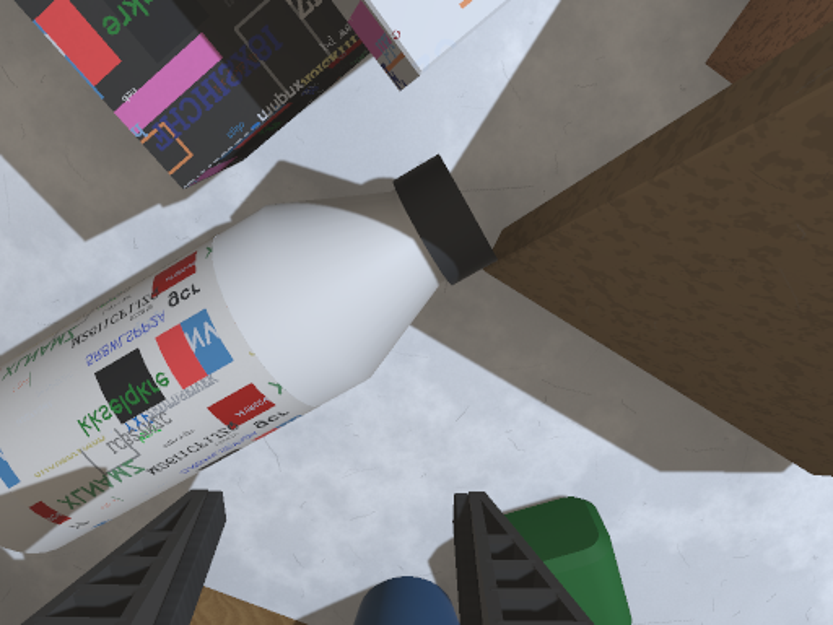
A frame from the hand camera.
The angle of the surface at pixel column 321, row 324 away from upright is 66 deg.
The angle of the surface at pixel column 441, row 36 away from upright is 71 deg.
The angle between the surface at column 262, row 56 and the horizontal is 0 deg.
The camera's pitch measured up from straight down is 19 deg.
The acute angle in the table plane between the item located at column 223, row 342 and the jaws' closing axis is 31 deg.
